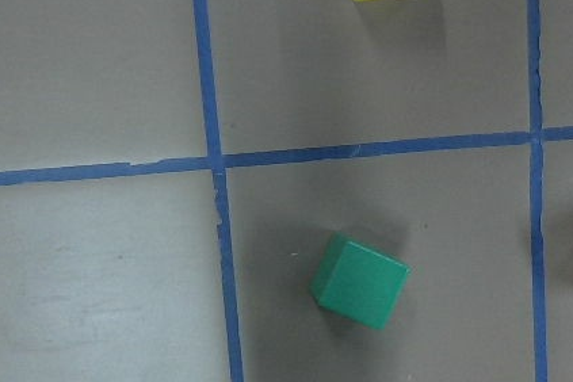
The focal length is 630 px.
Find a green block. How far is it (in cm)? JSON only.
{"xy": [358, 281], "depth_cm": 44.7}
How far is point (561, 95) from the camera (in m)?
0.48
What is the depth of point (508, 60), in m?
0.47
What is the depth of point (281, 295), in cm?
49.3
